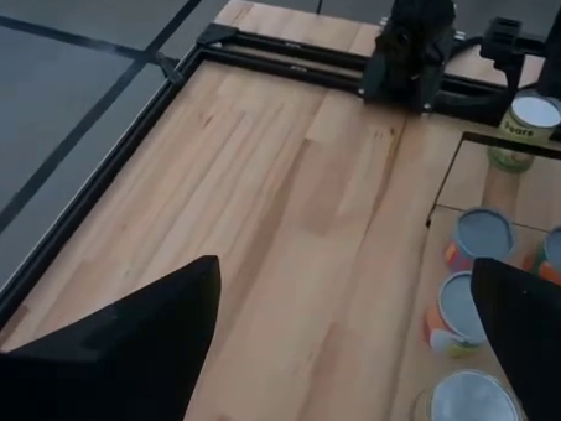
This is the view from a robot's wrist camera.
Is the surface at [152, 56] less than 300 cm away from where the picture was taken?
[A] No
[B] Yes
[B] Yes
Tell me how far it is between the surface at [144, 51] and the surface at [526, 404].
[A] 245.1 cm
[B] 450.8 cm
[A] 245.1 cm
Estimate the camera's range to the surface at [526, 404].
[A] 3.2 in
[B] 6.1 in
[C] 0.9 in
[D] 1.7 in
[A] 3.2 in
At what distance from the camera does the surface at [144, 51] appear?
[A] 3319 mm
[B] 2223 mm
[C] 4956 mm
[B] 2223 mm
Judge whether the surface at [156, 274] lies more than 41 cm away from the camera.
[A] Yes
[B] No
[A] Yes
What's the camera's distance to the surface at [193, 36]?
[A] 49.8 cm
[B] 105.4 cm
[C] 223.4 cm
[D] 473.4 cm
[C] 223.4 cm
